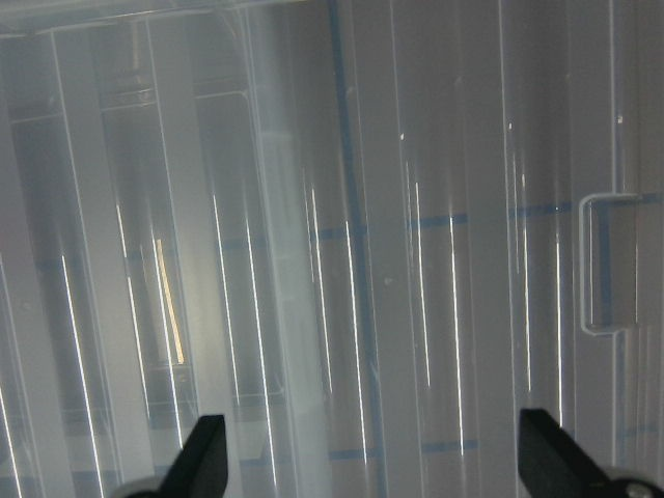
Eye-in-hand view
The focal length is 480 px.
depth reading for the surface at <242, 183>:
474 mm
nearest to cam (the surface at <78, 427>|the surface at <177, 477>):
The surface at <177, 477>
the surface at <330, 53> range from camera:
456 mm
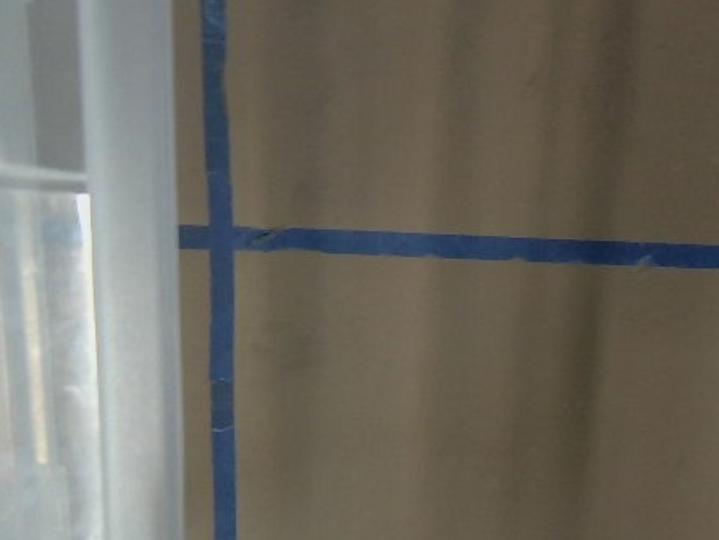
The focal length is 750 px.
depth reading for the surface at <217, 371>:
322 mm
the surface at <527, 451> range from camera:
317 mm
